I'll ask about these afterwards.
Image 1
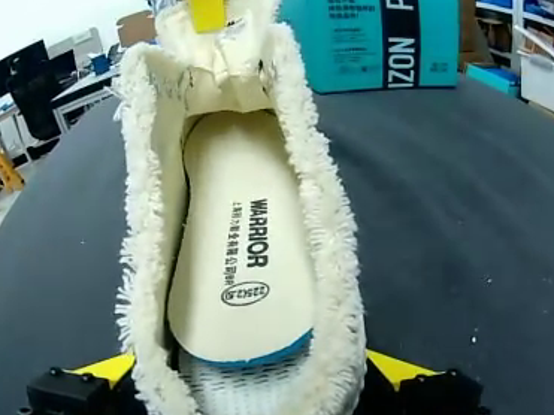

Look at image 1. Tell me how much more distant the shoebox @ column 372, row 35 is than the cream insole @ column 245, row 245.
222 mm

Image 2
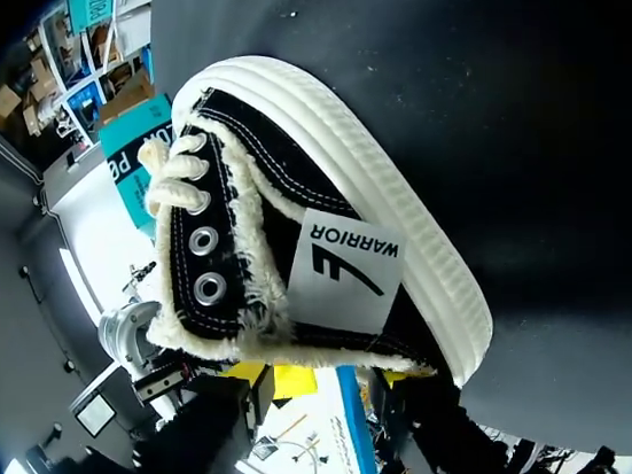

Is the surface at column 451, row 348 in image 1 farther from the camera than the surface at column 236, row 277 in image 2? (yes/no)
yes

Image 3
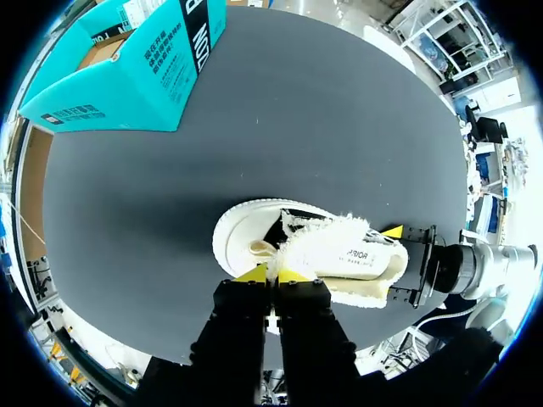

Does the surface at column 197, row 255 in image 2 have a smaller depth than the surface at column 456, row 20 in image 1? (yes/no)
yes

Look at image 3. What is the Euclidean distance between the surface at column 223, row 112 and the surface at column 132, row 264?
236 mm

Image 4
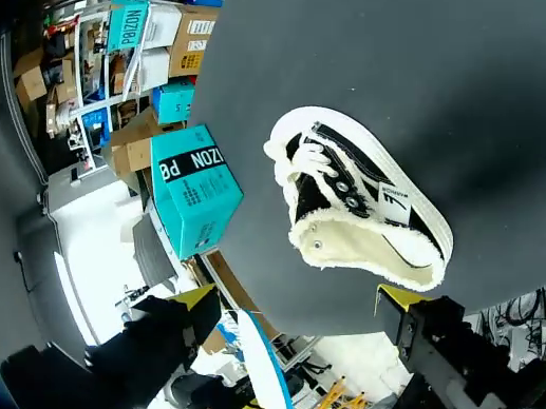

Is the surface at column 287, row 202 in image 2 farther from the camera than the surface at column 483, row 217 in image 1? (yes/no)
no

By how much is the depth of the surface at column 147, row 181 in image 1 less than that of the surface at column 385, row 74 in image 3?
174 mm

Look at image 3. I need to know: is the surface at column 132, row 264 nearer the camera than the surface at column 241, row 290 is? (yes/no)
no

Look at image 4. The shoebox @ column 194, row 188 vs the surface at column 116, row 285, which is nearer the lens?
the shoebox @ column 194, row 188

